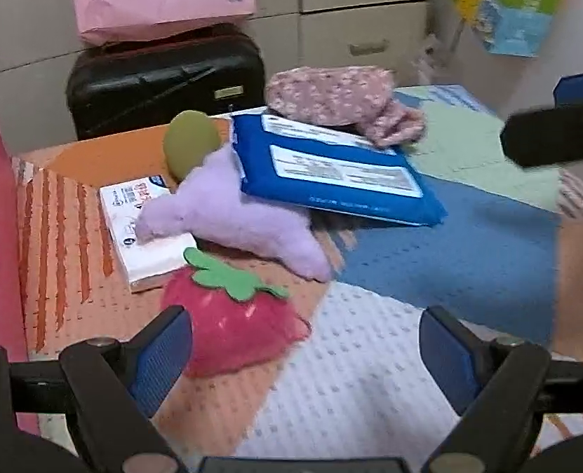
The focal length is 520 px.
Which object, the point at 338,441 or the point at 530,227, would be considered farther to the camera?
the point at 530,227

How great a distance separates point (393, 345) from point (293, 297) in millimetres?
60

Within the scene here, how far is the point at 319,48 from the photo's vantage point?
1.15 metres

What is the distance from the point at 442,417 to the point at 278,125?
194 mm

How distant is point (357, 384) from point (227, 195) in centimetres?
11.9

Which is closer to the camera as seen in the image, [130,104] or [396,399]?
[396,399]

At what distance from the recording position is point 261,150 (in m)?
0.29

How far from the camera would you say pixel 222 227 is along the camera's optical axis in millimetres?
277

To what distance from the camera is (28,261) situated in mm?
295

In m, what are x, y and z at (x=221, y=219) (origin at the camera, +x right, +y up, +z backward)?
(-0.037, 0.009, -0.276)

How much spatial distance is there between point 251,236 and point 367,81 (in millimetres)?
124

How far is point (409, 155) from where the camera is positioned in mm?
380

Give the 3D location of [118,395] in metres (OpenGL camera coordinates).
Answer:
(-0.029, -0.028, -0.083)

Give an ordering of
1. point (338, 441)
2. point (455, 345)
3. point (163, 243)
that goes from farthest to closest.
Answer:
point (163, 243) > point (338, 441) > point (455, 345)

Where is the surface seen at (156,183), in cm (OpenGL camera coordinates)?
(-8.4, 3.2, -31.7)

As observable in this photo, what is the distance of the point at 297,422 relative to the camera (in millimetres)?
222

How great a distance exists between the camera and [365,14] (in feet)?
3.71

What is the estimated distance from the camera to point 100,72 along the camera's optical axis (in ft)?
2.70

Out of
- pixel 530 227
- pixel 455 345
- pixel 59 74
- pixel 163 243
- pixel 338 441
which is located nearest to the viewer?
pixel 455 345

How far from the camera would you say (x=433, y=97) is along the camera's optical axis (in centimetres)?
45.9

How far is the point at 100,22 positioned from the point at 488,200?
728mm

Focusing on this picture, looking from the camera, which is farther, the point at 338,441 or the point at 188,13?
the point at 188,13

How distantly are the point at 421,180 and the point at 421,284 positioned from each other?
7.6 centimetres
